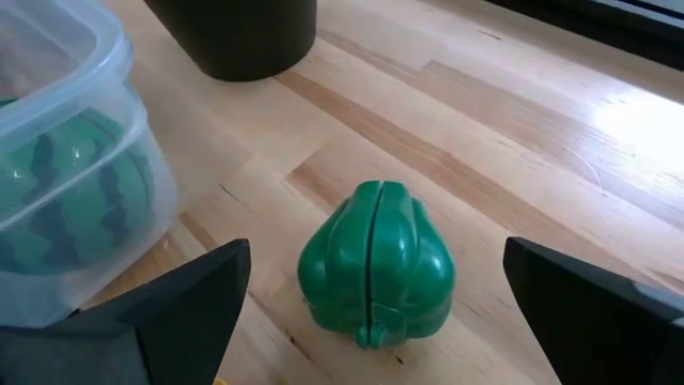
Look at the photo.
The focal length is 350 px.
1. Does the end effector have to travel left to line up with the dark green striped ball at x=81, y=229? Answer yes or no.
Yes
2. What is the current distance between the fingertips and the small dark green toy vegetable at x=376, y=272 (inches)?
roughly 0.6 inches
